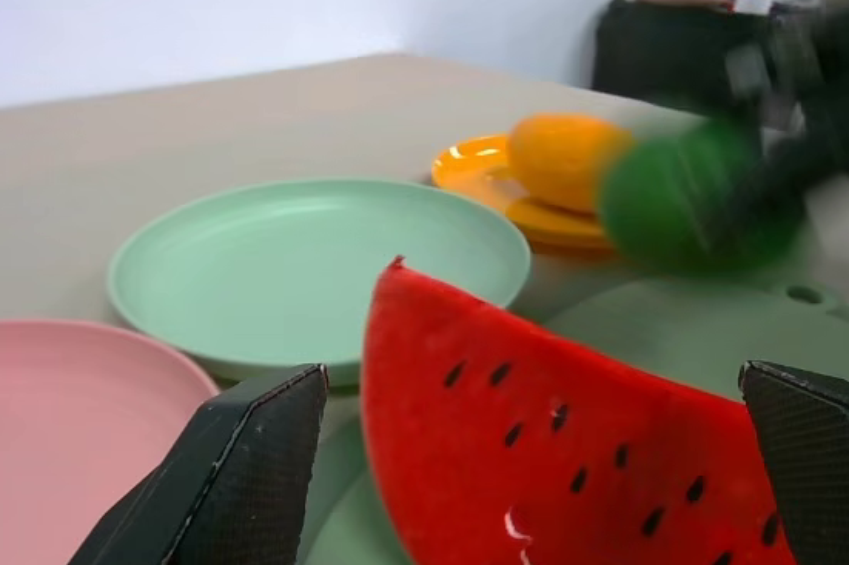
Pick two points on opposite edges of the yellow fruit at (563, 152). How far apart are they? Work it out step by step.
Physical span: about 5.6 cm
Opposite edges: (540, 199), (583, 115)
Span in pixels = sqrt((583 - 540)^2 + (199 - 115)^2) = 94 px
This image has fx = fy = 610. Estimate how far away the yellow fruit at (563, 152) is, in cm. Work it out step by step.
Distance = focal length * physical span / span in pixels = 610 * 5.6 / 94 = 36.3 cm
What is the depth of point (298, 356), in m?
0.254
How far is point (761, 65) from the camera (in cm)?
20.2
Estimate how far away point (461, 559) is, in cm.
14.4
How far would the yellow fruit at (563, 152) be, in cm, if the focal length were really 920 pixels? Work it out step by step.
Distance = focal length * physical span / span in pixels = 920 * 5.6 / 94 = 54.8 cm
